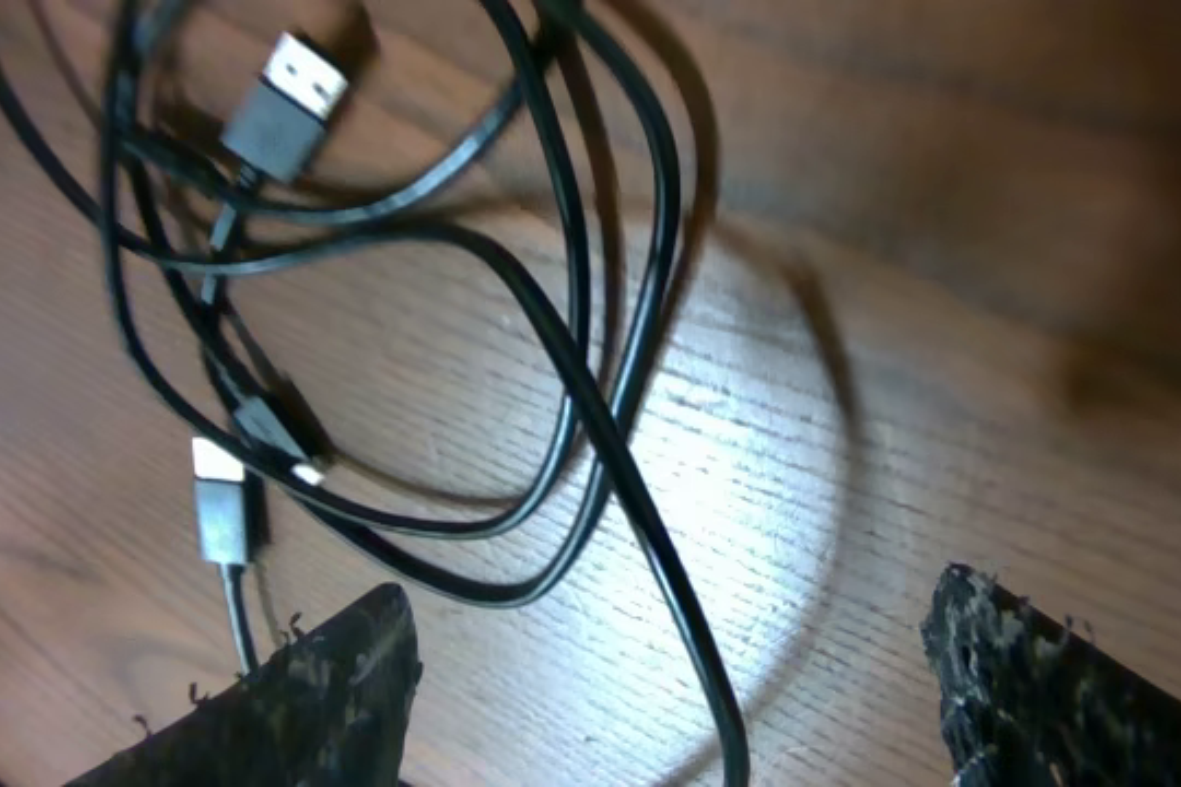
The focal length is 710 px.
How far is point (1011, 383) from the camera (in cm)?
11.8
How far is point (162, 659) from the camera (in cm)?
25.8
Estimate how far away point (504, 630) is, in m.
0.183
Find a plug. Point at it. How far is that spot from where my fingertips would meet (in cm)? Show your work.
Where the fingertips would meet: pixel (652, 650), depth ≈ 9.5 cm
Plug: pixel (274, 132), depth ≈ 14.8 cm
Forward = object depth - fingertip depth = 14.8 - 9.5 = 5.3 cm
Right of the fingertips ≈ -8.0 cm
Down from the fingertips ≈ -8.9 cm
Straight-line distance = √(forward² + right² + down²) = √(5.3² + (-8.0)² + (-8.9)²) = 13.1 cm
